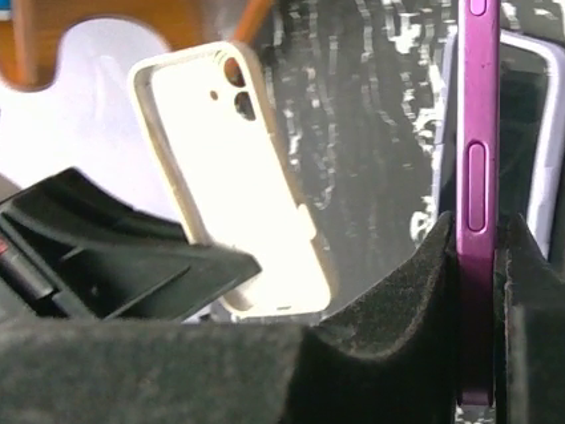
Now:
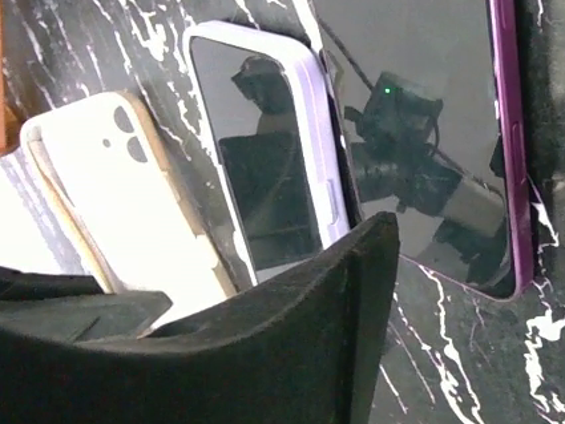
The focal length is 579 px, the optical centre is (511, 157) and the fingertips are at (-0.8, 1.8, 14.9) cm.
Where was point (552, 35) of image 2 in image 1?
out of view
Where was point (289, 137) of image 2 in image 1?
[527, 124]
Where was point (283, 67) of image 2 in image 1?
[547, 63]
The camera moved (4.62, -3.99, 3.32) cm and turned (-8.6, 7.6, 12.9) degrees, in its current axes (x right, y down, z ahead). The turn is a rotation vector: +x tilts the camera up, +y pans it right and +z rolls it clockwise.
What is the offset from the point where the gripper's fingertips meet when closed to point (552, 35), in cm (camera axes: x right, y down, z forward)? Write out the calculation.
In image 1: out of view, so can't triangulate
Depth by eye: about 13.4 cm
Right of the camera = (x - centre x) * depth / focal length = (552 - 511) * 13.4 / 579 = 0.9 cm
Down from the camera = (y - centre y) * depth / focal length = (35 - 157) * 13.4 / 579 = -2.8 cm
Offset = (right, down, depth) - fingertips = (0.9, -2.8, 13.4) - (-0.8, 1.8, 14.9) = (1.7, -4.6, -1.5) cm
Between the fingers? no
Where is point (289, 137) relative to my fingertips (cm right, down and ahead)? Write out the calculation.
In image 1: (527, 124)
Lens distortion: small
Without the rotation = (527, 124) rotated by (8.6, -7.6, -12.9) degrees = (432, 41)
Parallax in x = 432 - 289 = 143 px
Pixels from centre = 432 - 511 = -79 px
Depth = (focal length * move right - pixels from centre * move ahead) / parallax = (579 * 4.62 - (-79) * 3.32) / 143 = (2674.98 - (-262.28)) / 143 = 2937.26 / 143 = 20.5 cm
Right of the camera = (x - centre x) * depth / focal length = (289 - 511) * 20.5 / 579 = -7.9 cm
Down from the camera = (y - centre y) * depth / focal length = (137 - 157) * 20.5 / 579 = -0.7 cm
Offset = (right, down, depth) - fingertips = (-7.9, -0.7, 20.5) - (-0.8, 1.8, 14.9) = (-7.1, -2.5, 5.6) cm
Between the fingers? no
